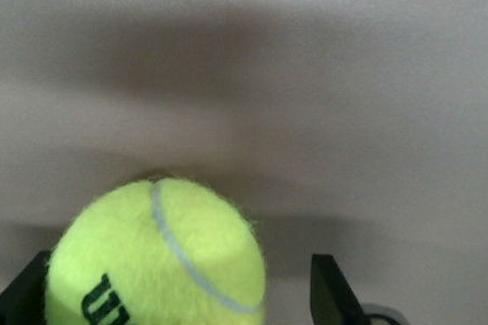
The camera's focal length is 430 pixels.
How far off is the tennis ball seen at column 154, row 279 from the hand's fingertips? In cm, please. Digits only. 5.1
